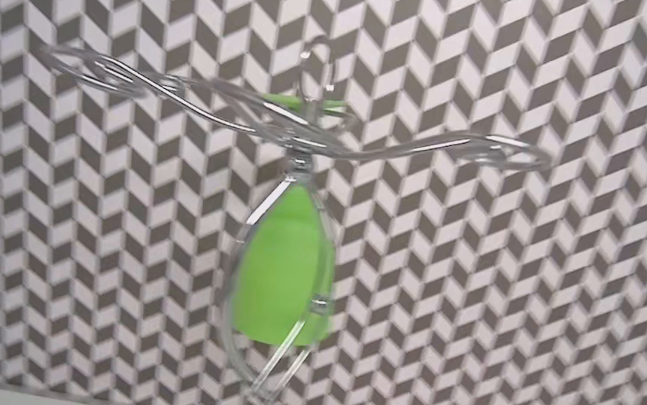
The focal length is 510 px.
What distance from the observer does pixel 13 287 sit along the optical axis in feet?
1.73

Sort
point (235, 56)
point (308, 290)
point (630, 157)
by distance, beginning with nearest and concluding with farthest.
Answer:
point (308, 290) → point (235, 56) → point (630, 157)

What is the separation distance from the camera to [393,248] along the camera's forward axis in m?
0.56

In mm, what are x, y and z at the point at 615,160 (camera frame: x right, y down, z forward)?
(294, -35, 556)

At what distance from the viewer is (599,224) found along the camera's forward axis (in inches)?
22.52

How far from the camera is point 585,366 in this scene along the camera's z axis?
605 millimetres

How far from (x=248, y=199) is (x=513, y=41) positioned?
28.7 centimetres

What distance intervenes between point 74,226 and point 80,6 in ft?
0.65

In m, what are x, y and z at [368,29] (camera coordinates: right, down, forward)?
(0.041, -0.145, 0.508)

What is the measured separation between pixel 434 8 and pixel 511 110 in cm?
11.9

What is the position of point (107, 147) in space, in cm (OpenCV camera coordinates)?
(-21.7, -4.8, 50.8)

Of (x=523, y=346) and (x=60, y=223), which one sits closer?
(x=60, y=223)

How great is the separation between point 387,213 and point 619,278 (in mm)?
270

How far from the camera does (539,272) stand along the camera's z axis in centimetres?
57.8

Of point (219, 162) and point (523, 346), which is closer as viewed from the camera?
point (219, 162)

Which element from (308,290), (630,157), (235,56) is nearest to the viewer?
(308,290)

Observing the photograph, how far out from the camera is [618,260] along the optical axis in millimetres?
583

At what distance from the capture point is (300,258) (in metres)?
0.39

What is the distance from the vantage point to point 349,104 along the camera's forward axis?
1.704 ft

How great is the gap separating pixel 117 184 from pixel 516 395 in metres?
0.51

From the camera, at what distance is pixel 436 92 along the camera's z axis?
0.53 m

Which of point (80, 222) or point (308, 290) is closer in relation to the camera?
point (308, 290)

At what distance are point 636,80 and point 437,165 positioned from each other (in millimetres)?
196
